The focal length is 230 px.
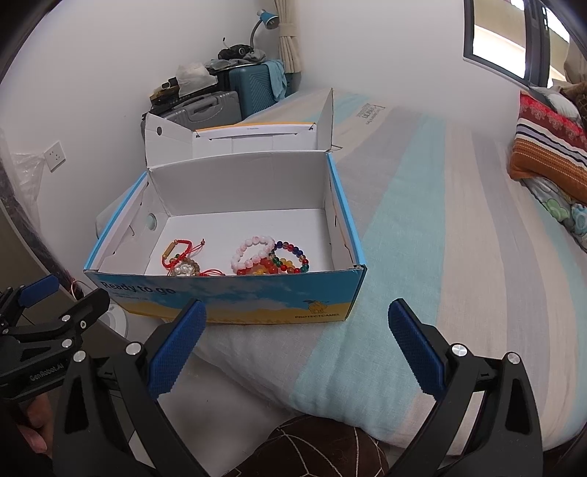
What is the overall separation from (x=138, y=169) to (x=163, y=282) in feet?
3.226

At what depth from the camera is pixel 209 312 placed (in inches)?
9.67

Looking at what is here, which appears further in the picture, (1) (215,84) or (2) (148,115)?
(1) (215,84)

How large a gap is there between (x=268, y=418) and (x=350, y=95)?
1.543 metres

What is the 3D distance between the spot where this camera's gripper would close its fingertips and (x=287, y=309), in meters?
0.120

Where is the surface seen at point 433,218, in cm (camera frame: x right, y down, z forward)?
(27.7, -4.4, 41.1)

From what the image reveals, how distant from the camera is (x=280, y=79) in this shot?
3.498ft

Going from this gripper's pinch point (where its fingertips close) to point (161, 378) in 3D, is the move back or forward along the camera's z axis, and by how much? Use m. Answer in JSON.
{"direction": "back", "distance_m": 0.072}

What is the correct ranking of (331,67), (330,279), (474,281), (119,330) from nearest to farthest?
(330,279) < (474,281) < (119,330) < (331,67)

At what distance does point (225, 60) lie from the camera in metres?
0.838

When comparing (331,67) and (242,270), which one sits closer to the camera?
(242,270)

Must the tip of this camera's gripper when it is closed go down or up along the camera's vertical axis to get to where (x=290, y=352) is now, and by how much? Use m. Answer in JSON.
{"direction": "down", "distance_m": 0.102}

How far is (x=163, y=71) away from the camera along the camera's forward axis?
2.335 ft

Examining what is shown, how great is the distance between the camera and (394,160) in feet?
1.968

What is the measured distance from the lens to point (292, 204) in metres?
0.420

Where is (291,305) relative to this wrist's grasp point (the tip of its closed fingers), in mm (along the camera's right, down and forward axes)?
(-10, 35, 106)

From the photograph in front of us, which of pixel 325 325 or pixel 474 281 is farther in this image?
pixel 474 281

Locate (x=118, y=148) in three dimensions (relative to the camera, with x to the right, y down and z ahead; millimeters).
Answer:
(-811, -406, 705)

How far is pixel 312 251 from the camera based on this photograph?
355 millimetres

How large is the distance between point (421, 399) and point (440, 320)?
116 millimetres

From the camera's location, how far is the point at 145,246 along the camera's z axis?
0.335 metres

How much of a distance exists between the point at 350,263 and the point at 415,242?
0.204m

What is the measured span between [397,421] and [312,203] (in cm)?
37.6

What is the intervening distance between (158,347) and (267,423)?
75.4cm

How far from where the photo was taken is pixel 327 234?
38.1 cm

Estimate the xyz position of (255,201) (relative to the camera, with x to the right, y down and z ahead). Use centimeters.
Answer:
(-8.2, -7.0, 41.0)

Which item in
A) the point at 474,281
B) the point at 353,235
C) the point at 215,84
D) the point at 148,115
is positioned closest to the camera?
the point at 353,235
